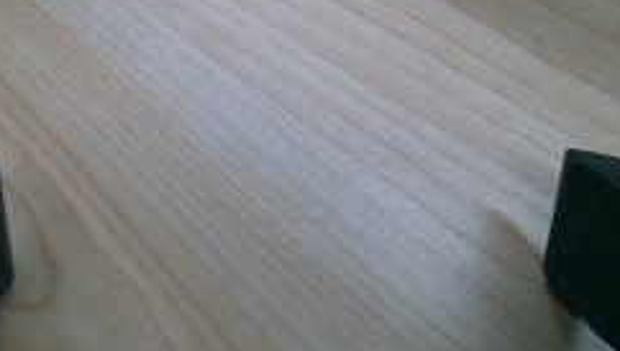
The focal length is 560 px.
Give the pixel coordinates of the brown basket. can't see any brown basket
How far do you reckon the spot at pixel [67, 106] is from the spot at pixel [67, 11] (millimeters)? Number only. 24
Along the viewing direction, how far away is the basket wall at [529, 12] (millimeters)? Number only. not in the image
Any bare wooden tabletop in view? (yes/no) yes
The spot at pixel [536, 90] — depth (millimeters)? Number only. 118
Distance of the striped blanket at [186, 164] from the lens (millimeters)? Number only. not visible
